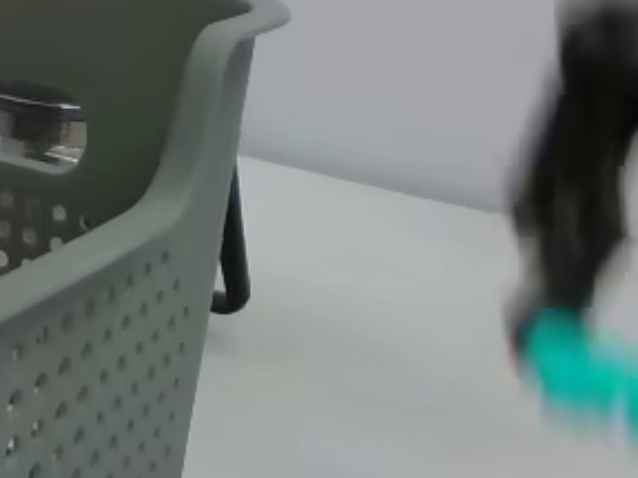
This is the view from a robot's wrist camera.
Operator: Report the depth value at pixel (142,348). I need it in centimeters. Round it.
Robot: 31 centimeters
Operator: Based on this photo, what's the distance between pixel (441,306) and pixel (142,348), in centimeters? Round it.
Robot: 42 centimeters
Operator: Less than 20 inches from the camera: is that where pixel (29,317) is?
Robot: Yep
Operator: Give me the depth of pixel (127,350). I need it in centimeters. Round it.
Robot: 30 centimeters
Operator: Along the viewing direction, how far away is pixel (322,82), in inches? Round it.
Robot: 37 inches
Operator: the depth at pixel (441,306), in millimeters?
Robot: 721 millimeters
